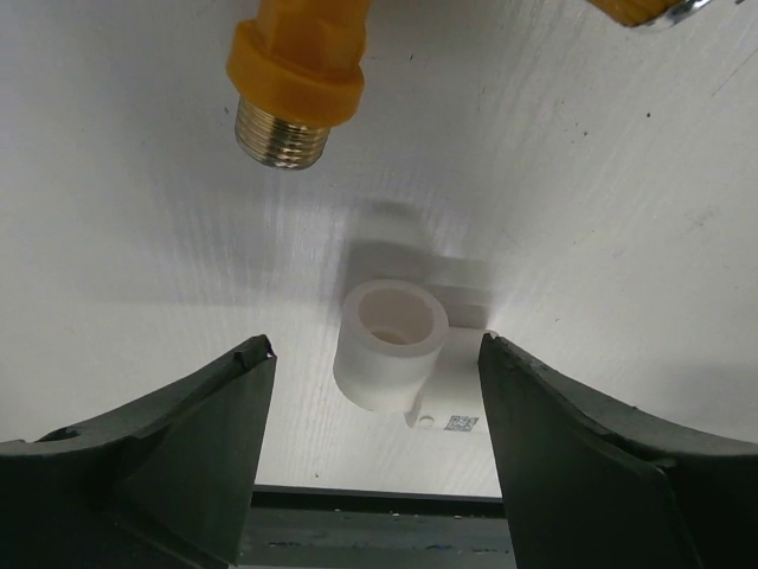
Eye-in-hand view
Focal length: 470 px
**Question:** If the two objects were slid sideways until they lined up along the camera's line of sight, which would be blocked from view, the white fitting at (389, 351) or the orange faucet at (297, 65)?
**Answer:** the white fitting

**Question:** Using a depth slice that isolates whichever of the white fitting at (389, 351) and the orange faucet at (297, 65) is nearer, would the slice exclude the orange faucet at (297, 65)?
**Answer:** no

